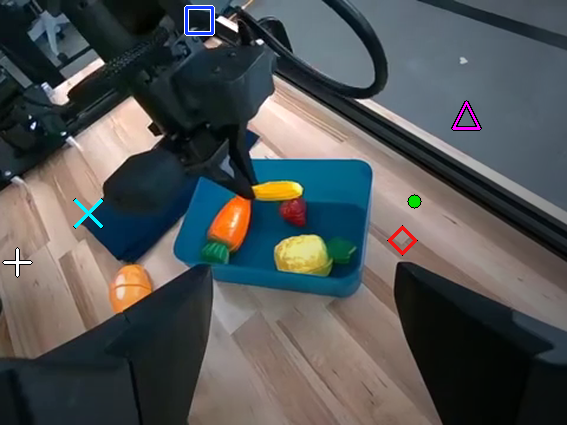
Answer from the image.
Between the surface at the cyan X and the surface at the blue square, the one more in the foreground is the surface at the blue square.
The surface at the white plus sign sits 52.0 centimetres from the camera.
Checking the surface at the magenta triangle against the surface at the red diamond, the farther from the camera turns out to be the surface at the magenta triangle.
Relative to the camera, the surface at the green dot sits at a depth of 41.4 centimetres.
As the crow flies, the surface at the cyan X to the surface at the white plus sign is 11.8 centimetres.
